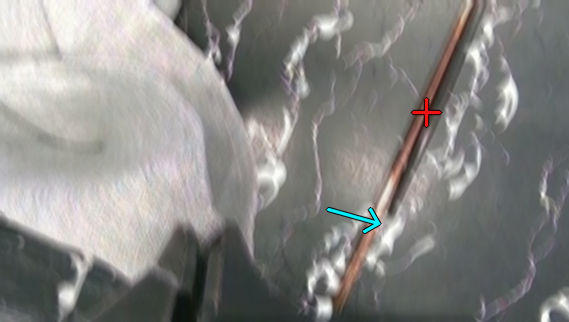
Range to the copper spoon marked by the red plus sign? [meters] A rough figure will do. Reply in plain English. The copper spoon marked by the red plus sign sits about 0.35 metres away.
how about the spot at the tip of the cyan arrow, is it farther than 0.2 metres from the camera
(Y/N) Y
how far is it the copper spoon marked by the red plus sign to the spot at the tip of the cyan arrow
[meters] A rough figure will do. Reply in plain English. Just about 0.08 metres.
